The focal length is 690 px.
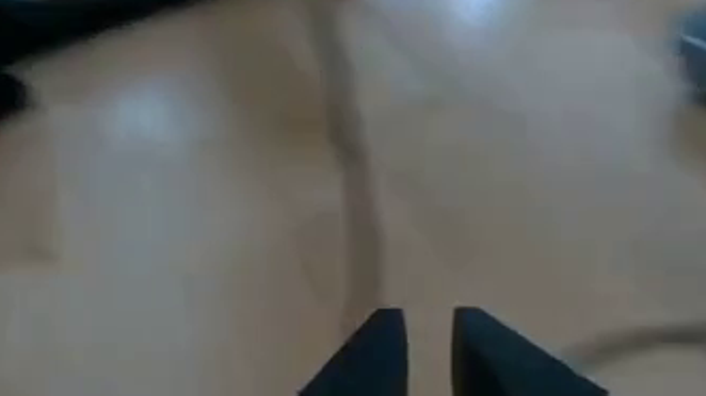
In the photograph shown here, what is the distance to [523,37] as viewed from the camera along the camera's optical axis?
0.334 m

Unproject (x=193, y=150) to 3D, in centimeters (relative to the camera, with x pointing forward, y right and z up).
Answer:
(31.8, -7.3, 2.2)

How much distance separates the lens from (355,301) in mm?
218

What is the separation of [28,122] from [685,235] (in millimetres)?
336

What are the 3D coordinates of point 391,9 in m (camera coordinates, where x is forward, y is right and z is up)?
(0.396, 0.022, 0.107)

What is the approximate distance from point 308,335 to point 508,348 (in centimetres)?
12.9

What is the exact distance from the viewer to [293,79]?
35.3 centimetres

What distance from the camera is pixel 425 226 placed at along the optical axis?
0.239 m

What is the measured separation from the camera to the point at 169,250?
261 mm

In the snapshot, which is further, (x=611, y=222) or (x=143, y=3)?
(x=143, y=3)

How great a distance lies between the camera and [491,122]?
0.926ft

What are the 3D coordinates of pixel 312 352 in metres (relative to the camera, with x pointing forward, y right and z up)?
(0.205, -0.012, -0.046)

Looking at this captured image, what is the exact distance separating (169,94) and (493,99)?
0.176m

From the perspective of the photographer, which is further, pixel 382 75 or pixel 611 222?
pixel 382 75

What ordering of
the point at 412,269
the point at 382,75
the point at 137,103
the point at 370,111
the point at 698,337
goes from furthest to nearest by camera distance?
the point at 137,103 > the point at 382,75 > the point at 370,111 > the point at 412,269 > the point at 698,337

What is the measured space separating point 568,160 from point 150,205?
0.167 m

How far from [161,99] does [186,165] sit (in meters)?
0.078

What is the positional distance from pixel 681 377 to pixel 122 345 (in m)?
0.167

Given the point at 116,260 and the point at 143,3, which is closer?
the point at 116,260

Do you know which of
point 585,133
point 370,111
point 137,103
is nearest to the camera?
point 585,133

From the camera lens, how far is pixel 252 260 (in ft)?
0.807

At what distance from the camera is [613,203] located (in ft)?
0.746

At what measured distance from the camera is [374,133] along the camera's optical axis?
11.61 inches
